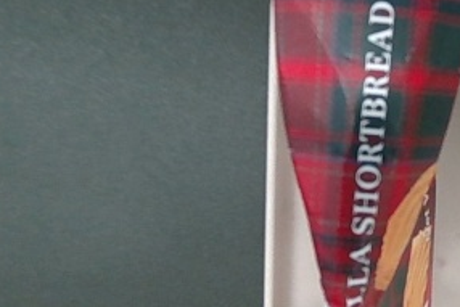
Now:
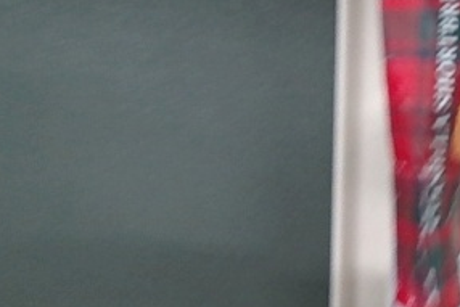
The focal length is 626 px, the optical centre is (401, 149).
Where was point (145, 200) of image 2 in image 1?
[50, 259]
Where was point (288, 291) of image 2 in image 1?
out of view
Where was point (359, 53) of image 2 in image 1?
hidden
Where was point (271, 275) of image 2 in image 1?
out of view
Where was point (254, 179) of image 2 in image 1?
[177, 233]
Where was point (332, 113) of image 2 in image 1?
[264, 159]
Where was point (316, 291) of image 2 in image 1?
out of view
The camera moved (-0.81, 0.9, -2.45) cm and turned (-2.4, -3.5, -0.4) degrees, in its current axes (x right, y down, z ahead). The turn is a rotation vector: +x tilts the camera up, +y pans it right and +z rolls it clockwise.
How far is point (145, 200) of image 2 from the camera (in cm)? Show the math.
Same point in image 1: (50, 259)
Lens distortion: small
With the camera's turn undone = (50, 259) rotated by (2.4, 3.5, 0.4) degrees = (100, 227)
Parallax in x = 100 − 145 = -45 px
Pixels from centre = 100 − 401 = -301 px
Depth = (focal length × move right − pixels from centre × move ahead) ÷ parallax = (626 × (-0.81) − (-301) × (-2.45)) ÷ (-45) = (-507.06 − 737.45) ÷ (-45) = -1244.51 ÷ (-45) = 27.7 cm
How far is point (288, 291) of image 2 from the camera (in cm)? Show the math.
Same point in image 1: out of view, so can't triangulate
Estimated depth ≈ 28.1 cm
